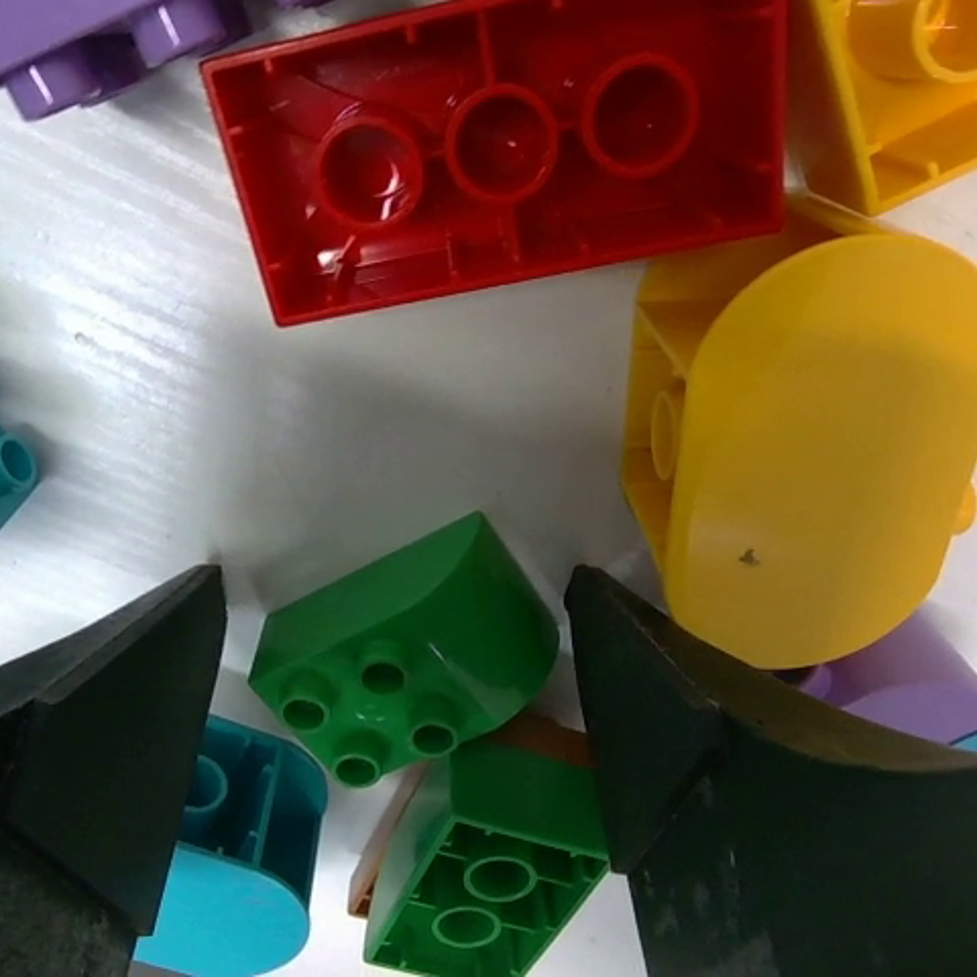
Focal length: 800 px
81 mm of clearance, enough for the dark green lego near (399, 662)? Yes
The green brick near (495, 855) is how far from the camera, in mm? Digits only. 141
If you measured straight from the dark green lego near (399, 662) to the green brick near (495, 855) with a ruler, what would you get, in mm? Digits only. 44
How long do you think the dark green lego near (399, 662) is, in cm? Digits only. 4.9
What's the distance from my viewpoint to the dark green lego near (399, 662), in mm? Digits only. 127
